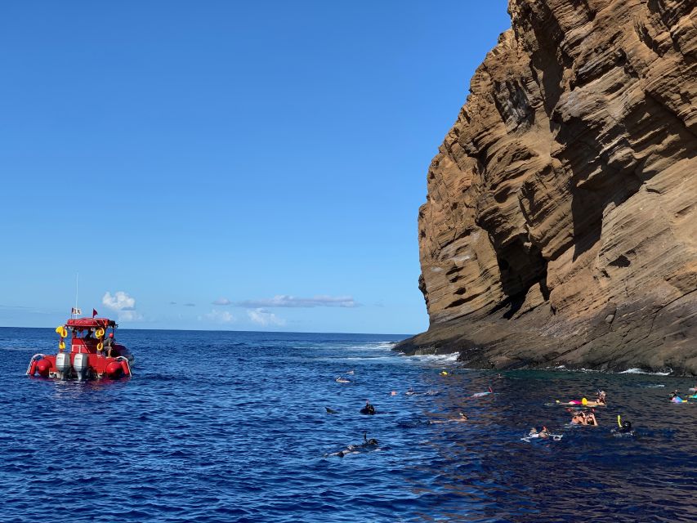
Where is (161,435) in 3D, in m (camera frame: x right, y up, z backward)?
(-8.60, -8.02, -28.86)

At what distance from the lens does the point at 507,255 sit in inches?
2665

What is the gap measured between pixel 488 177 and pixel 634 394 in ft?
119

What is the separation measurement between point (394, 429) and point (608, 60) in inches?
1320

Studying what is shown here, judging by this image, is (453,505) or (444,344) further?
(444,344)

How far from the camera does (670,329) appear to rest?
4088 cm

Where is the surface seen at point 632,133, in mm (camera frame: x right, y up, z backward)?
(20377, 9164, -45000)

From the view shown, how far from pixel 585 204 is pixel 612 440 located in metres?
31.2

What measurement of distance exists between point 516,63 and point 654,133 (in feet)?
71.7

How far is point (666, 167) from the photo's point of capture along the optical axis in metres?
44.3

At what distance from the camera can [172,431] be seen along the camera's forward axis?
30125mm

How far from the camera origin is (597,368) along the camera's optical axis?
44875 mm

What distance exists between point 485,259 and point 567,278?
23.9 meters

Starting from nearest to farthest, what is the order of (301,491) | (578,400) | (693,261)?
1. (301,491)
2. (578,400)
3. (693,261)

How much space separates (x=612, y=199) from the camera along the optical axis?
48719 millimetres

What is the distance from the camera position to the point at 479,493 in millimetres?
18797

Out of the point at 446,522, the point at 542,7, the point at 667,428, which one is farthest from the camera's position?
the point at 542,7

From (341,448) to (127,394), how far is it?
2388 centimetres

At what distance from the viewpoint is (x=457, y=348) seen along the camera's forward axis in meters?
73.2

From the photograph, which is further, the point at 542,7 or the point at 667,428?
the point at 542,7

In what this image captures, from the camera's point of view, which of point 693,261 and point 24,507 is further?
point 693,261

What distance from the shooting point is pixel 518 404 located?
34969 millimetres

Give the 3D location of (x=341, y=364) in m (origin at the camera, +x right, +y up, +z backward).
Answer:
(-0.92, -12.84, -78.62)
